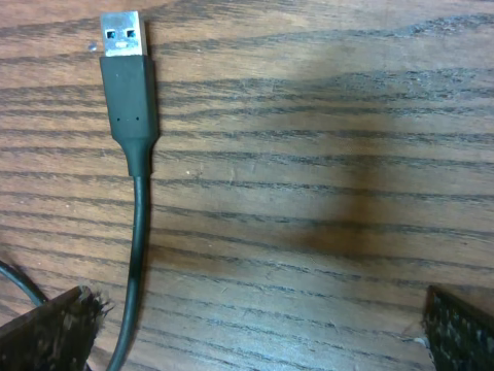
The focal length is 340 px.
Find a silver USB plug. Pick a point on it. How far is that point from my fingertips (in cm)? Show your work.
Where the fingertips would meet: pixel (266, 306), depth ≈ 9.5 cm
Silver USB plug: pixel (121, 25), depth ≈ 9.8 cm
Ahead = object depth - fingertip depth = 9.8 - 9.5 = 0.3 cm
Right of the fingertips ≈ -4.3 cm
Down from the fingertips ≈ -8.2 cm
Total distance = √(ahead² + right² + down²) = √(0.3² + (-4.3)² + (-8.2)²) = 9.3 cm
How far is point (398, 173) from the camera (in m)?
0.094
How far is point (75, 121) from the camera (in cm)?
11.4
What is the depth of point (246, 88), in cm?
10.1
